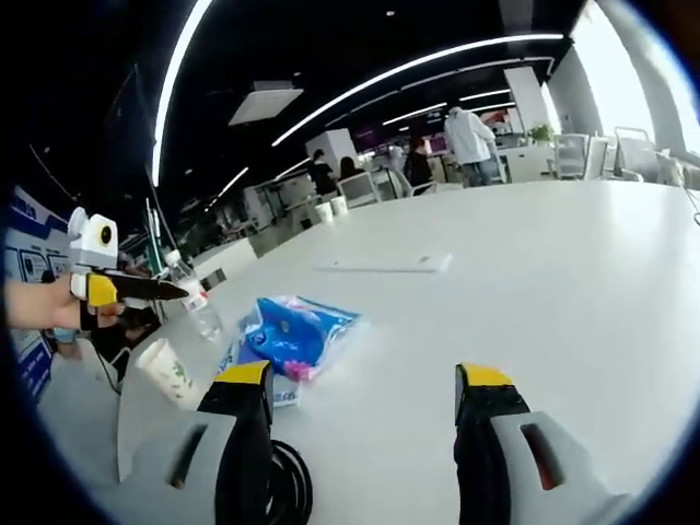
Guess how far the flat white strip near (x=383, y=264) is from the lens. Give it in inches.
16.1
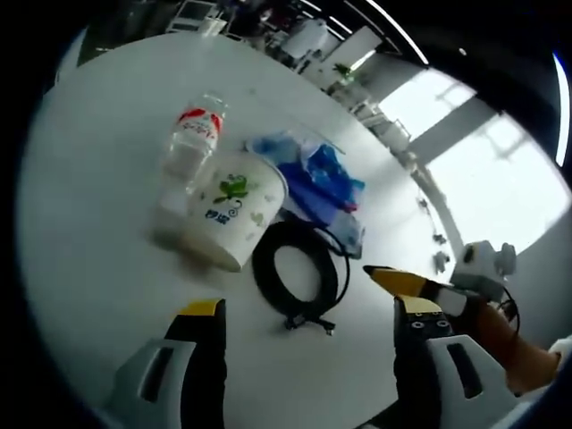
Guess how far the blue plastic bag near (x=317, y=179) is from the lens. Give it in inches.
10.8
